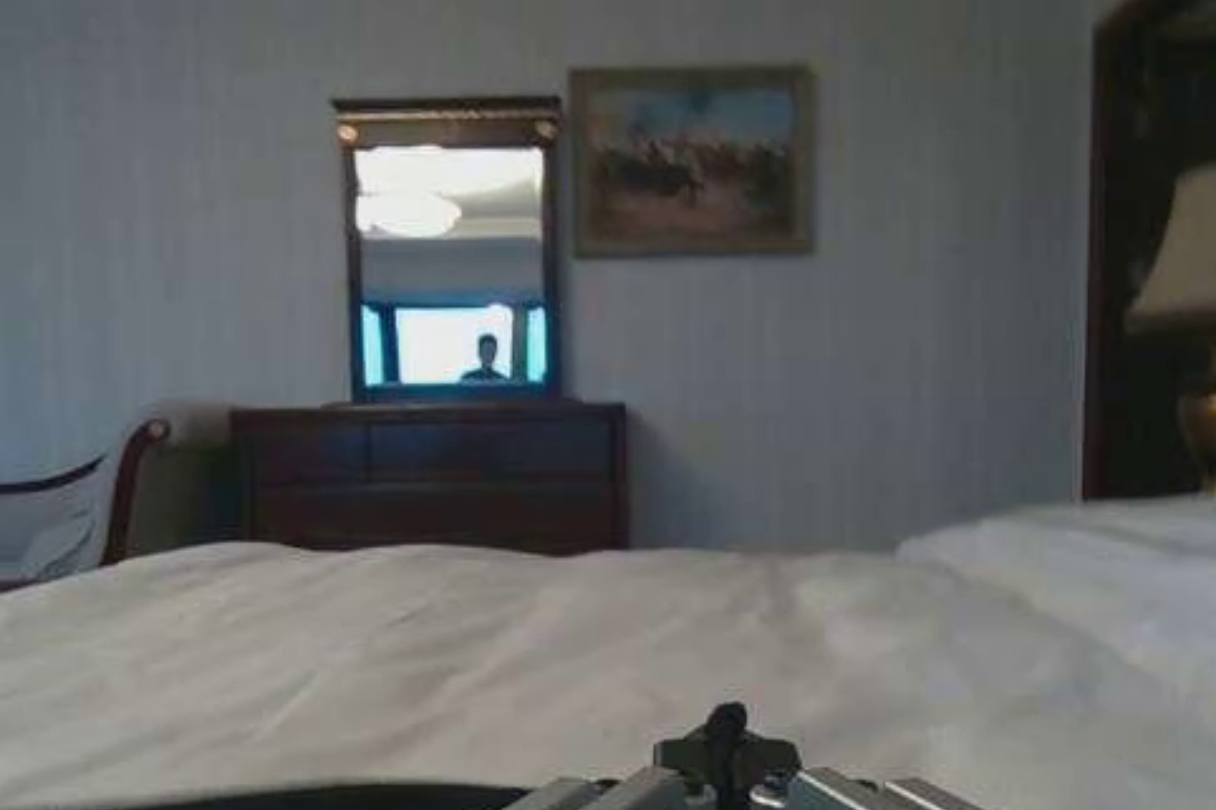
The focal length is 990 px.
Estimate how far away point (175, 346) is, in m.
3.317
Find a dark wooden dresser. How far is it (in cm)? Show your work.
Pixel: (490, 473)
Edges: (243, 478), (624, 478)
Size in the image = 624 - 243 = 381 px
Actual size ~ 111.0 cm
Distance from the camera = focal length * actual size / size in the image = 990 * 111.0 / 381 = 288.4 cm
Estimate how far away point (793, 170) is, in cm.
330.6
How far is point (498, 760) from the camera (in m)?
0.519
